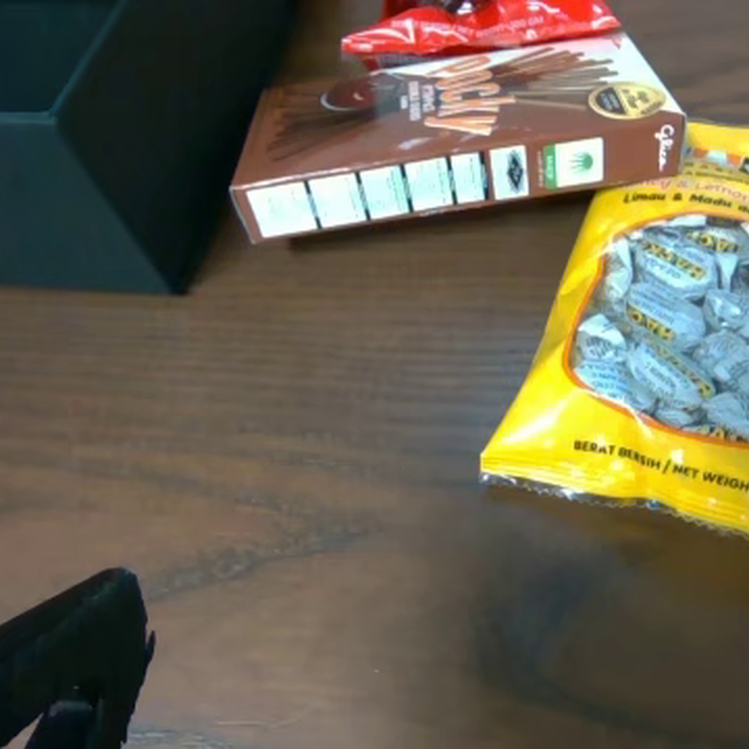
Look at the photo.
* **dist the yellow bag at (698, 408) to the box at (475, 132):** 4.4 in.
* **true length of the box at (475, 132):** 5.6 in.
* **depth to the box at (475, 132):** 8.6 in.
